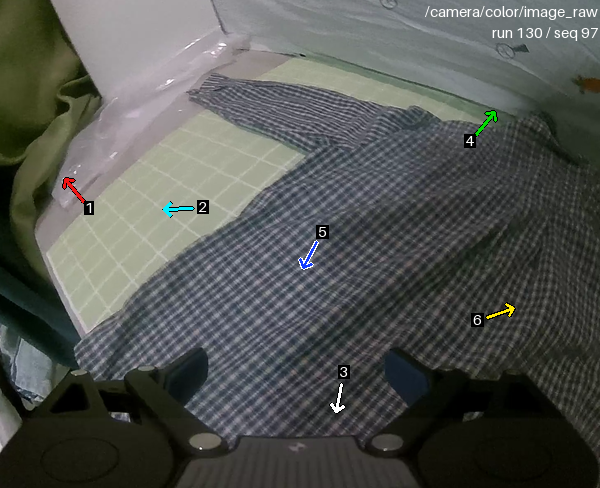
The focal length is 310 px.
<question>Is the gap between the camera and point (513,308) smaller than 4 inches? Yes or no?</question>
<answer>no</answer>
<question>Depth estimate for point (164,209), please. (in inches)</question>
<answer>14.9 inches</answer>
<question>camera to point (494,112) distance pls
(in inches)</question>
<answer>15.6 inches</answer>
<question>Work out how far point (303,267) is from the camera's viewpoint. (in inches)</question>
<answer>11.9 inches</answer>
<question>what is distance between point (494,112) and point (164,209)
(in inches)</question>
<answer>20.7 inches</answer>
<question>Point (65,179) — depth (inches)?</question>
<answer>18.1 inches</answer>
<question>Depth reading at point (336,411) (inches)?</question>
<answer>8.6 inches</answer>
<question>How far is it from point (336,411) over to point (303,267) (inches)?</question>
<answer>5.5 inches</answer>
